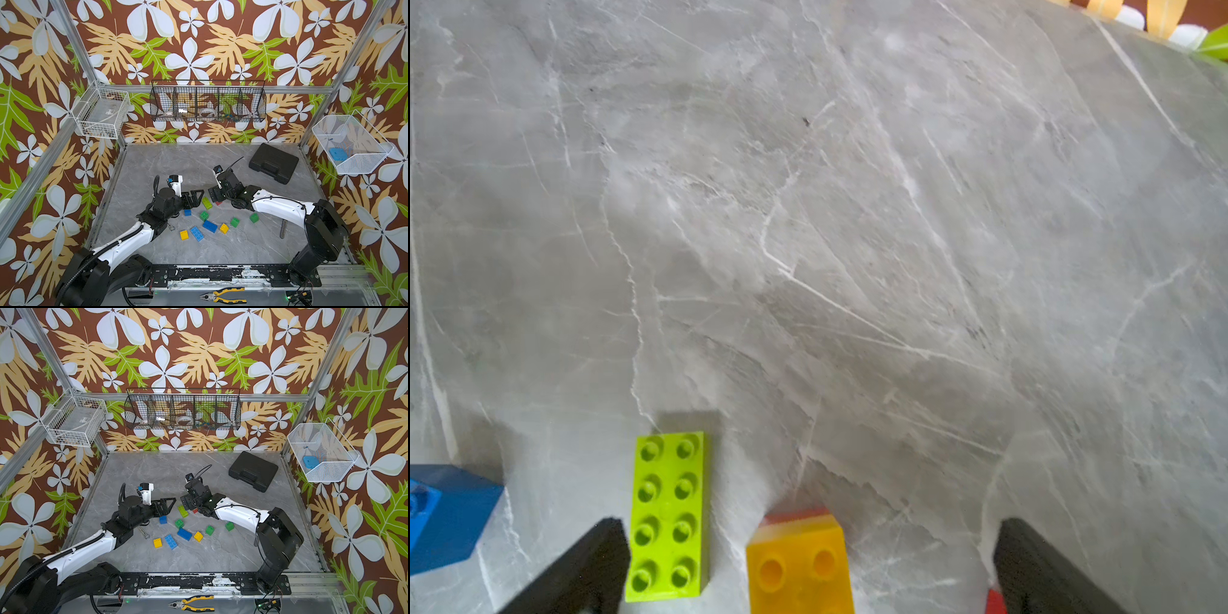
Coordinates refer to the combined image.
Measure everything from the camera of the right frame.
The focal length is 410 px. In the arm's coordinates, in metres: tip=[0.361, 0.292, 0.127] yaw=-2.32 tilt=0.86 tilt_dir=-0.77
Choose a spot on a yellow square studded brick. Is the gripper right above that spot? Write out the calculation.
Yellow square studded brick: at (799, 595)
Where the gripper would land: (808, 529)
Error right in the image ≈ -0.003 m
Error up in the image ≈ -0.016 m
Image right, in the arm's axes = (cos(yaw), sin(yaw)) = (cos(-2.32), sin(-2.32)) = (-0.681, -0.732)
Image up, in the arm's axes = (-sin(yaw), cos(yaw)) = (0.732, -0.681)
Move = error right × image right + error up × image up = -0.003 × (-0.681, -0.732) + (-0.016) × (0.732, -0.681) = (-0.010, 0.013) m
Target = tip + move = (0.361, 0.292) + (-0.010, 0.013) = (0.351, 0.305) m
Distance to move = √((-0.010)² + 0.013²) = 0.016 m
Lined up (within 0.02 m)? 0.016 < 0.02, so yes
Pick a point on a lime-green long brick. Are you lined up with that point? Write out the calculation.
Lime-green long brick: at (668, 515)
Where the gripper would land: (808, 529)
Error right in the image ≈ -0.061 m
Error up in the image ≈ 0.001 m
Image right, in the arm's axes = (cos(yaw), sin(yaw)) = (cos(-2.32), sin(-2.32)) = (-0.681, -0.732)
Image up, in the arm's axes = (-sin(yaw), cos(yaw)) = (0.732, -0.681)
Move = error right × image right + error up × image up = -0.061 × (-0.681, -0.732) + 0.001 × (0.732, -0.681) = (0.042, 0.044) m
Target = tip + move = (0.361, 0.292) + (0.042, 0.044) = (0.403, 0.336) m
Distance to move = √(0.042² + 0.044²) = 0.061 m
Lined up (within 0.02 m)? 0.061 ≥ 0.02, so no
